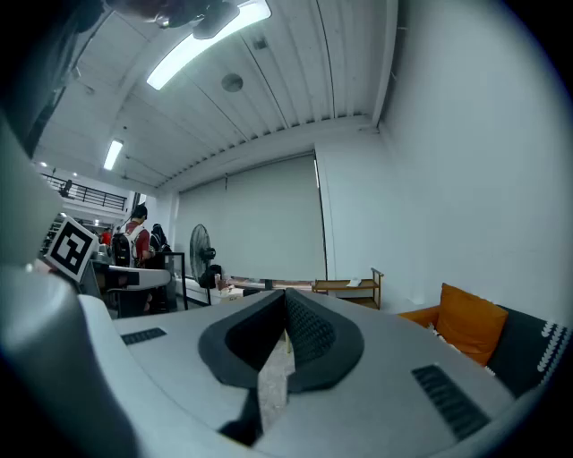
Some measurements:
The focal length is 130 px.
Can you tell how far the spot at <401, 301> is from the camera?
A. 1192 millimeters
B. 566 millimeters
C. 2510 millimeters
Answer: A. 1192 millimeters
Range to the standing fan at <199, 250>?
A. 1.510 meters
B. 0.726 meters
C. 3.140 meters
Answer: A. 1.510 meters
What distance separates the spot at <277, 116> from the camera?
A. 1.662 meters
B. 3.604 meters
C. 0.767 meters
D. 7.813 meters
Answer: A. 1.662 meters
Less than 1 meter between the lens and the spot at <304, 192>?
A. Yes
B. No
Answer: B. No
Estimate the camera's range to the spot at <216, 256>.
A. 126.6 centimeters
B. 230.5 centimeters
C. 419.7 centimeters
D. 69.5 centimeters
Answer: B. 230.5 centimeters
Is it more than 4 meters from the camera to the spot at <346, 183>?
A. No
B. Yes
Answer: A. No
